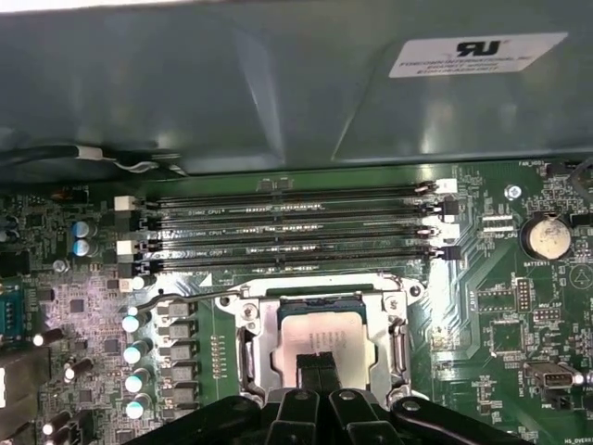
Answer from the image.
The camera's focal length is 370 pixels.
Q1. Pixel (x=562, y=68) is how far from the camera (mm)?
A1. 82 mm

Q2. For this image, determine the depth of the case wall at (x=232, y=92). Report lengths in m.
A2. 0.091 m

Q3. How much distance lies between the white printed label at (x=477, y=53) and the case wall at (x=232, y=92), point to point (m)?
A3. 0.055 m

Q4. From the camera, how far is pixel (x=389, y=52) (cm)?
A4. 7.1 cm

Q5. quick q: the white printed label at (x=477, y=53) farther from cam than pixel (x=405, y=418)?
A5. nope

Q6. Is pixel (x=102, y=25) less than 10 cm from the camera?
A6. yep

